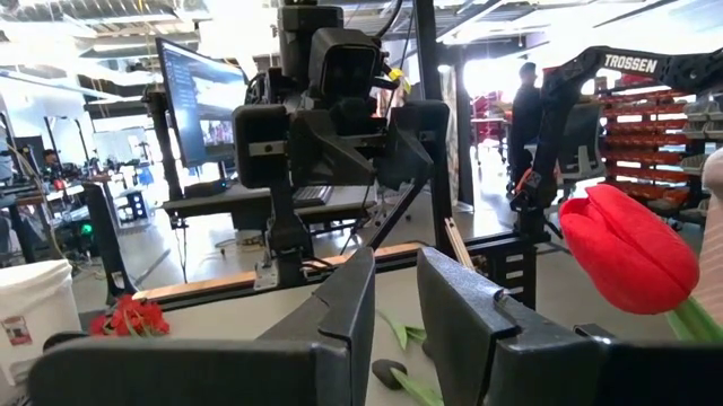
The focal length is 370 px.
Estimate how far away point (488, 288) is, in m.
0.076
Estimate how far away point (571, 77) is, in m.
0.720
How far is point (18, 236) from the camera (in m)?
3.486
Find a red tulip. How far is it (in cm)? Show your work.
Location: (629, 248)
Endpoints: (593, 282), (659, 216)
Size in pixels = √((659 − 593)² + (282 − 216)²) = 93 px
Real size ≈ 3.1 cm
Distance from the camera = focal length × real size / size in pixels = 370 × 3.1 / 93 = 12.3 cm
